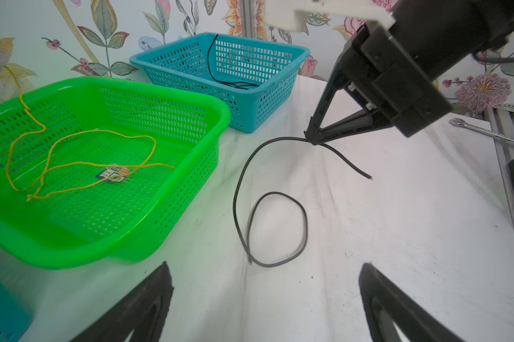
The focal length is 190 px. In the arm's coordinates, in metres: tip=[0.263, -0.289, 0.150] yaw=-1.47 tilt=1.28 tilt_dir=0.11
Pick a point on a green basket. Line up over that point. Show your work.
Green basket: pixel (115, 219)
Going straight down, the gripper lands at: (267, 329)
Error right in the image ≈ -0.214 m
Error up in the image ≈ 0.114 m
Image right, in the arm's axes = (cos(yaw), sin(yaw)) = (cos(-1.47), sin(-1.47)) = (0.101, -0.995)
Image up, in the arm's axes = (-sin(yaw), cos(yaw)) = (0.995, 0.101)
Move = error right · image right + error up · image up = -0.214 · (0.101, -0.995) + 0.114 · (0.995, 0.101) = (0.092, 0.224) m
Goal = tip + move = (0.263, -0.289) + (0.092, 0.224) = (0.355, -0.065) m
Distance to move = √(0.092² + 0.224²) = 0.242 m
Lined up before moving (within 0.02 m)? 0.242 ≥ 0.02, so no
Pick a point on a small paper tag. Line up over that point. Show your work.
Small paper tag: pixel (113, 170)
Going straight down, the gripper lands at: (267, 329)
Error right in the image ≈ -0.264 m
Error up in the image ≈ 0.202 m
Image right, in the arm's axes = (cos(yaw), sin(yaw)) = (cos(-1.47), sin(-1.47)) = (0.101, -0.995)
Image up, in the arm's axes = (-sin(yaw), cos(yaw)) = (0.995, 0.101)
Move = error right · image right + error up · image up = -0.264 · (0.101, -0.995) + 0.202 · (0.995, 0.101) = (0.174, 0.283) m
Goal = tip + move = (0.263, -0.289) + (0.174, 0.283) = (0.437, -0.006) m
Distance to move = √(0.174² + 0.283²) = 0.332 m
Lined up before moving (within 0.02 m)? 0.332 ≥ 0.02, so no
